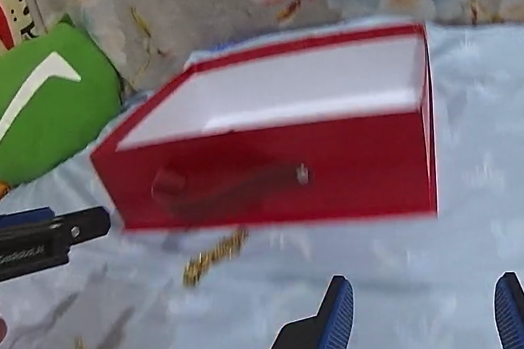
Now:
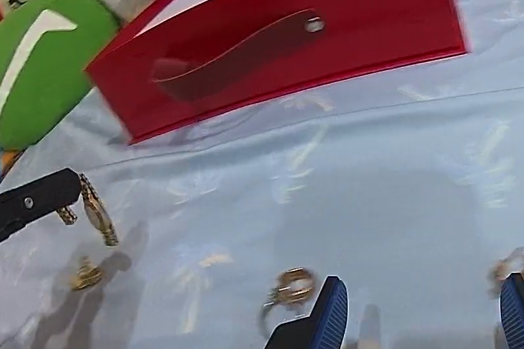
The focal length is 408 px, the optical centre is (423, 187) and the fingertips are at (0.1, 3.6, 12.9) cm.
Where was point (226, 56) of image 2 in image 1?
[221, 193]
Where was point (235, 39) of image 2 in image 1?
[230, 171]
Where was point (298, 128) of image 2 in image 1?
[279, 270]
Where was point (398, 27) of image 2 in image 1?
[376, 186]
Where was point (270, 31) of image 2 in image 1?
[263, 177]
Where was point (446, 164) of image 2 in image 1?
[402, 335]
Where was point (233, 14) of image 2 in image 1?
[230, 150]
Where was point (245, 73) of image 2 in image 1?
[236, 204]
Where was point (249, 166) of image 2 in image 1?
[234, 297]
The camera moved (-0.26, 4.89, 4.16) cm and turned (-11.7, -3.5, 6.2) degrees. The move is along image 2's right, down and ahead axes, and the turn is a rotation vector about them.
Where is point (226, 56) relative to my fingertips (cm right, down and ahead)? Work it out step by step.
Match in image 1: (221, 193)
Lens distortion: too large to triangulate
Depth ≈ 23.8 cm
Right of the camera ≈ -13.1 cm
Down from the camera ≈ -8.7 cm
From the fingertips = (right, down, depth) − fingertips = (-13.1, -8.7, 23.8) − (0.1, 3.6, 12.9) = (-13.2, -12.3, 10.9) cm
Between the fingers? no
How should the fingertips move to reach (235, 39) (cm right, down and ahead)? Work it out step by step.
Match in image 1: (230, 171)
Lens distortion: too large to triangulate
Depth ≈ 25.7 cm
Right of the camera ≈ -13.6 cm
Down from the camera ≈ -10.7 cm
From the fingertips = (right, down, depth) − fingertips = (-13.6, -10.7, 25.7) − (0.1, 3.6, 12.9) = (-13.7, -14.3, 12.8) cm
Between the fingers? no
